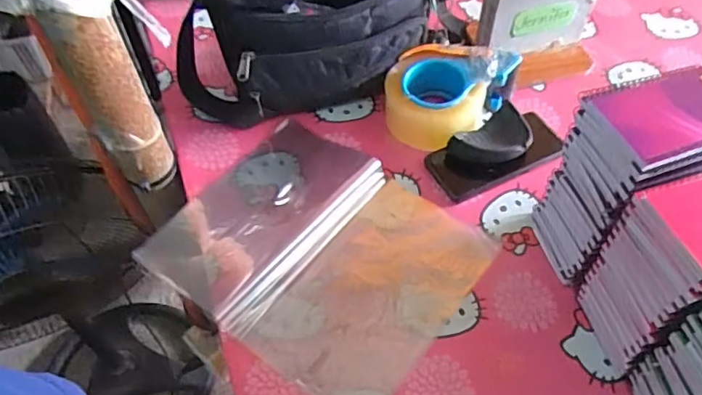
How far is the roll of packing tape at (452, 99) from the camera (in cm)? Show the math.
Endpoints: (383, 89), (511, 89)
Actual size ≈ 15.8 cm
Apparent size = 511 - 383 = 128 px
Focal length ≈ 540 px
Distance = focal length · actual size / apparent size = 540 · 15.8 / 128 = 66.7 cm
